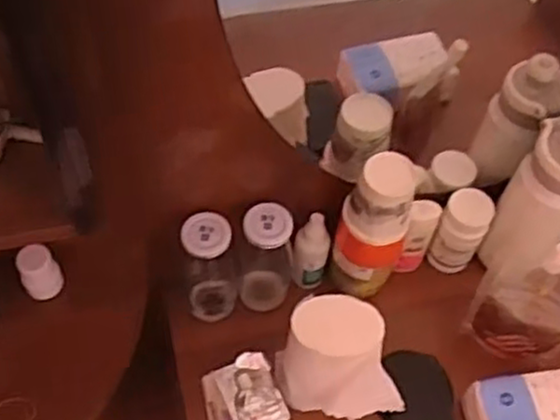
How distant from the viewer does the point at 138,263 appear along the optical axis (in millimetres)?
761

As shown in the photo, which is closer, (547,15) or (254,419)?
(254,419)

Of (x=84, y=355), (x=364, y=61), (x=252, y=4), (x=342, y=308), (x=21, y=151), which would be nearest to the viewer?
(x=21, y=151)

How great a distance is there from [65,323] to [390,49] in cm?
55.6

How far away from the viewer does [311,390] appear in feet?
2.450

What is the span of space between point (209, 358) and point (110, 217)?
0.208m

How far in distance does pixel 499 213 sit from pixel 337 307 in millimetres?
247

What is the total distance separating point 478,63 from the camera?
112.4 centimetres

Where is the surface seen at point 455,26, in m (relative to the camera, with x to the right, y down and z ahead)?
(0.281, -0.294, 1.188)

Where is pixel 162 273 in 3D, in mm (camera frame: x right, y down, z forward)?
(-124, 67, 774)

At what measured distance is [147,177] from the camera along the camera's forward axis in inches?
28.69

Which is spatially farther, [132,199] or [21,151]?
[132,199]

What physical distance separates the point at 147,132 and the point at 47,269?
0.540ft

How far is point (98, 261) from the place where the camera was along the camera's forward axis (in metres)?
0.751

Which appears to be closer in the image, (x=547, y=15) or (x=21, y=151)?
(x=21, y=151)

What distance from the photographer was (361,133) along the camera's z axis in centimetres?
73.6

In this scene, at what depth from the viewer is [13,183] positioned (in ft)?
1.963

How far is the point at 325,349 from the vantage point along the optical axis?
69.8 cm

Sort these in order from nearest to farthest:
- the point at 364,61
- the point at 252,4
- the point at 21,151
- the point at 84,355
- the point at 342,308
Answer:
the point at 21,151 < the point at 342,308 < the point at 84,355 < the point at 364,61 < the point at 252,4

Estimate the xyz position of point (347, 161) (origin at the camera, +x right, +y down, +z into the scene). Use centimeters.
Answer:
(7.0, -5.1, 76.7)

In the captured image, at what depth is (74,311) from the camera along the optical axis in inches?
29.89

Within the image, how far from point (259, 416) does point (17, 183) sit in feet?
1.135

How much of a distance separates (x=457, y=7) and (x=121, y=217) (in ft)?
2.383
